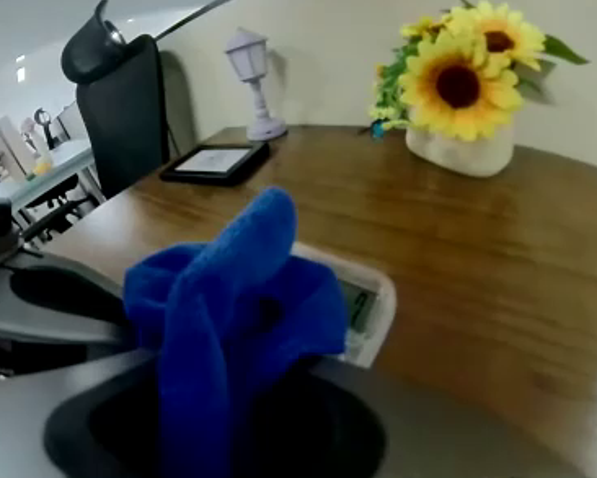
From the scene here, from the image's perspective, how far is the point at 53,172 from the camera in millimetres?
656

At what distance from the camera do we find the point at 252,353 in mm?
94

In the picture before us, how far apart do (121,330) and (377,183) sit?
0.265 meters

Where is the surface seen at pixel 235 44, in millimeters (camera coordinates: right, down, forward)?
(-79, -303, 309)

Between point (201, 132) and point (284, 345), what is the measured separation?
2.138 feet

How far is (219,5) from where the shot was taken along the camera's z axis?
344 millimetres

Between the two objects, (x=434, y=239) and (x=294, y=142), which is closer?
(x=434, y=239)

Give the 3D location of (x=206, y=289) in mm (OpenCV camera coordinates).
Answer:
(-30, 17, 77)

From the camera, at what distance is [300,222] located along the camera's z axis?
0.238 meters

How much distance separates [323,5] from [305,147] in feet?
0.743

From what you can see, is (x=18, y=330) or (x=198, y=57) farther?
(x=198, y=57)

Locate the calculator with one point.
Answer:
[369, 302]

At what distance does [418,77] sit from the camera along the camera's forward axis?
0.623ft

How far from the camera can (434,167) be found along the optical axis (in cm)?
28.1

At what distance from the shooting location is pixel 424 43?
174mm

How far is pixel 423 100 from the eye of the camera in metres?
0.200

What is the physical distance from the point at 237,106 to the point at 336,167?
32.8 cm
